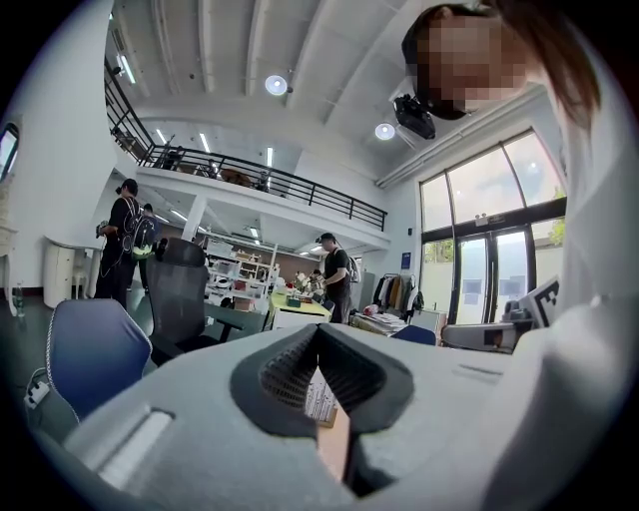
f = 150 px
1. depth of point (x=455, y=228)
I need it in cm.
Looks like 281.4 cm.
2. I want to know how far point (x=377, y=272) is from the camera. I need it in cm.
I'd estimate 461.5 cm.
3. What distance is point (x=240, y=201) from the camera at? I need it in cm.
Its depth is about 318.8 cm.
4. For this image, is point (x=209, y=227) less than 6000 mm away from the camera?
Yes.
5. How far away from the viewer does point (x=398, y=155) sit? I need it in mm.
4476 mm, roughly.
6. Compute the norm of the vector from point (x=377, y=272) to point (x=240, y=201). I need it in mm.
I get 4407 mm.
